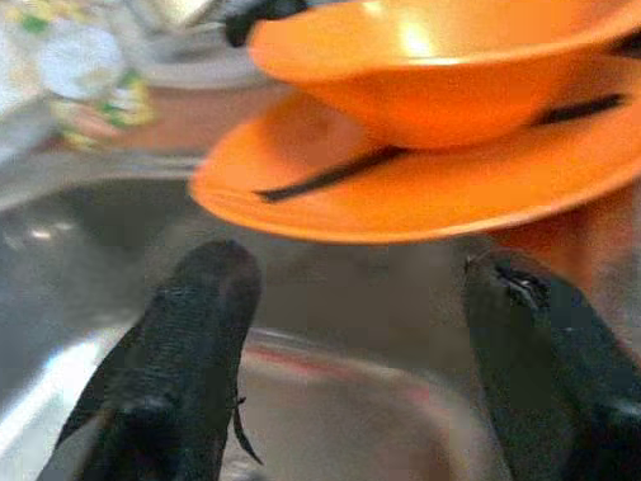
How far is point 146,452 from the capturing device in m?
0.061

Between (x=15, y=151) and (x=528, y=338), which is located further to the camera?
(x=15, y=151)

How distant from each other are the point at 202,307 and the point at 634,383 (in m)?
0.057

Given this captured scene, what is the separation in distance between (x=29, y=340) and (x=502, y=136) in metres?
0.359

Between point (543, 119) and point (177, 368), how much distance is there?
0.239 meters

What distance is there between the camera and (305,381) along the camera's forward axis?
367 mm

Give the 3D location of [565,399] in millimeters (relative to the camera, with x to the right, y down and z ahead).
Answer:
(31, 20, 66)

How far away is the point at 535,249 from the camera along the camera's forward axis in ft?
0.627

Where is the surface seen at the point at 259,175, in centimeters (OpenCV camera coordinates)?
(-3.1, -3.3, 26.4)

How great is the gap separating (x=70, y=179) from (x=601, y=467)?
0.378 meters

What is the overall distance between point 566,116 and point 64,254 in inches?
13.51

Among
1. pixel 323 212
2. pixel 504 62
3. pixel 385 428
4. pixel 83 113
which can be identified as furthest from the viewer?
pixel 83 113

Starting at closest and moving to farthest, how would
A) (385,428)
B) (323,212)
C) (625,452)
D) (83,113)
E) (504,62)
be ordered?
(625,452), (504,62), (323,212), (385,428), (83,113)

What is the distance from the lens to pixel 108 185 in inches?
14.13

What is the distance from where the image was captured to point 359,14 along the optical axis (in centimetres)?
31.4

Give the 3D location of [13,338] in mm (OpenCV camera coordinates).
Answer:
(-227, 72, 377)

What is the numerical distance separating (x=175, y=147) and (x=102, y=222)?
76mm

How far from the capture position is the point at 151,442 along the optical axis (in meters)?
0.061

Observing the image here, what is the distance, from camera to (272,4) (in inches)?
16.27

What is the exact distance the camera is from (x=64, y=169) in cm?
38.4

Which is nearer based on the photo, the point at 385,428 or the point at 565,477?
the point at 565,477

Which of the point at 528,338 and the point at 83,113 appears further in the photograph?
the point at 83,113

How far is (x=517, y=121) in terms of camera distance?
225mm
